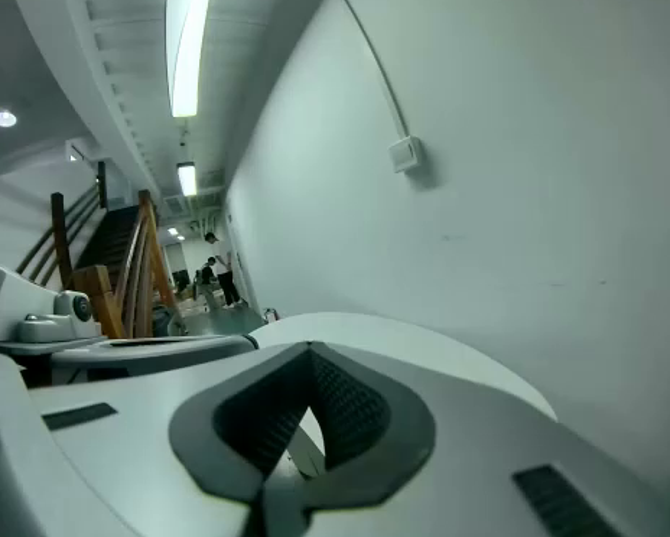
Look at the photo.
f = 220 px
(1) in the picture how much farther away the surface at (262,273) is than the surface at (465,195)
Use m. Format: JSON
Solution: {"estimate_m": 1.88}
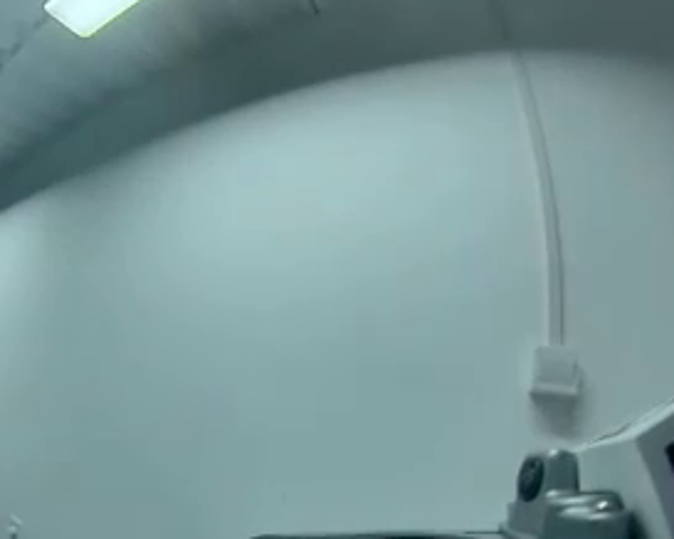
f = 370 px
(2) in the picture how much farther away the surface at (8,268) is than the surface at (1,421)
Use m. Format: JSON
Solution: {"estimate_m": 0.37}
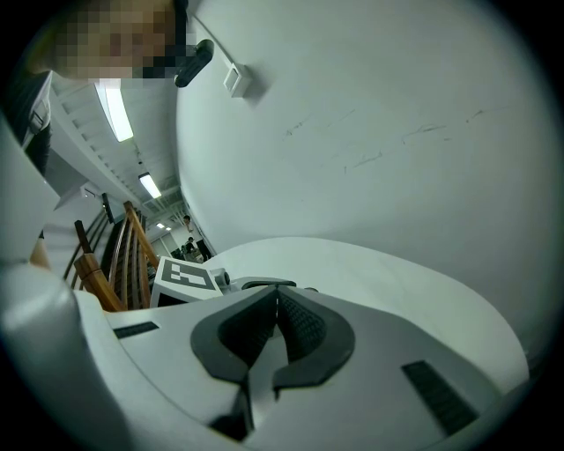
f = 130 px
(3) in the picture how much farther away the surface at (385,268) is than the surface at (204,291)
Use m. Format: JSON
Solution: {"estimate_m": 0.08}
